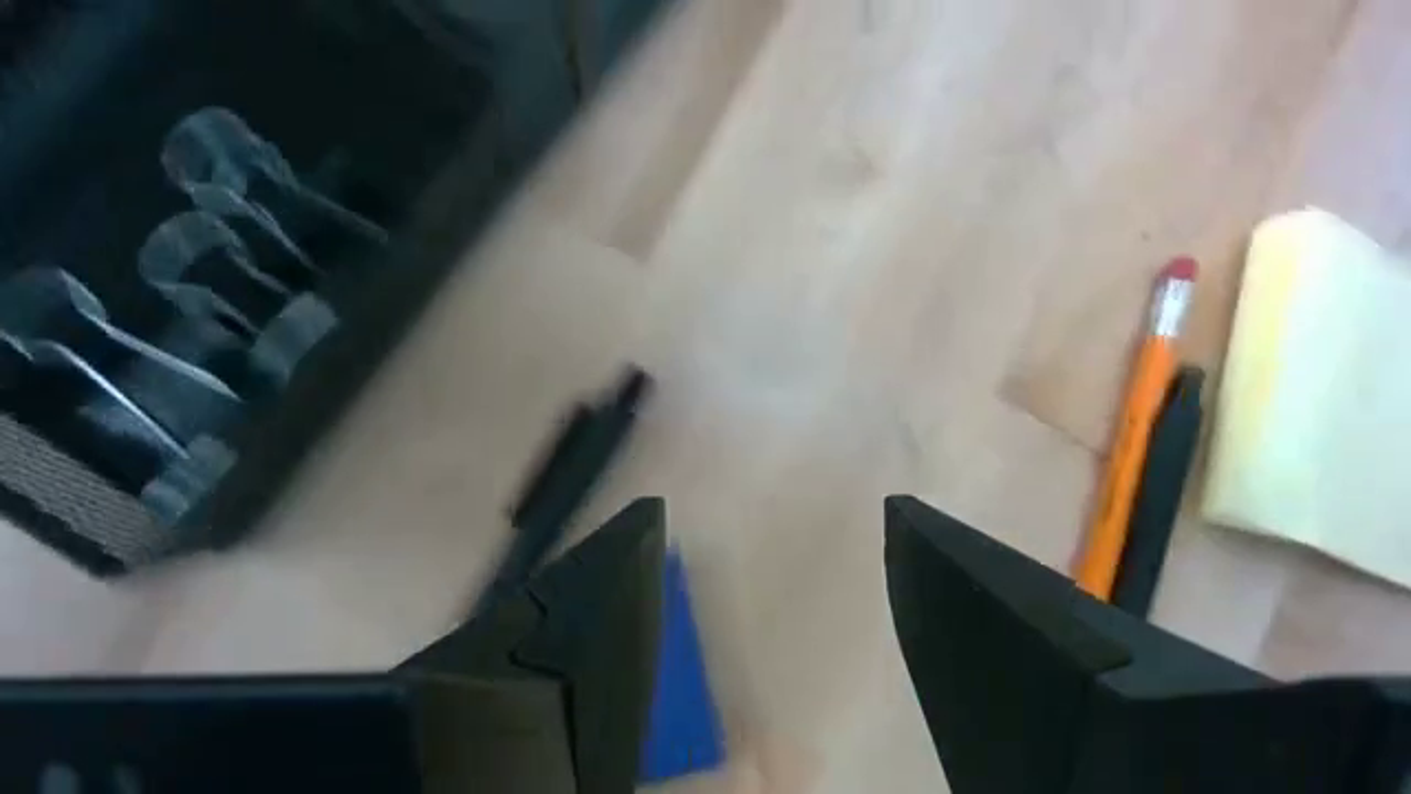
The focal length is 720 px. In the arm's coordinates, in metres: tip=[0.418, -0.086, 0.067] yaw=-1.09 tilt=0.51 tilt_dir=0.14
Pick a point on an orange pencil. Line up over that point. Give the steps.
Orange pencil: at (1154, 371)
Going straight down, the gripper lands at: (711, 517)
Offset right in the image ≈ 0.110 m
Offset up in the image ≈ 0.035 m
Image right, in the arm's axes = (cos(yaw), sin(yaw)) = (cos(-1.09), sin(-1.09)) = (0.462, -0.887)
Image up, in the arm's axes = (-sin(yaw), cos(yaw)) = (0.887, 0.462)
Move = offset right * image right + offset up * image up = 0.110 * (0.462, -0.887) + 0.035 * (0.887, 0.462) = (0.082, -0.081) m
New position = tip + move = (0.418, -0.086) + (0.082, -0.081) = (0.500, -0.167) m
Distance to move = sqrt(0.082^2 + (-0.081)^2) = 0.115 m
Lined up before the move (within 0.02 m)? 0.115 >= 0.02, so no
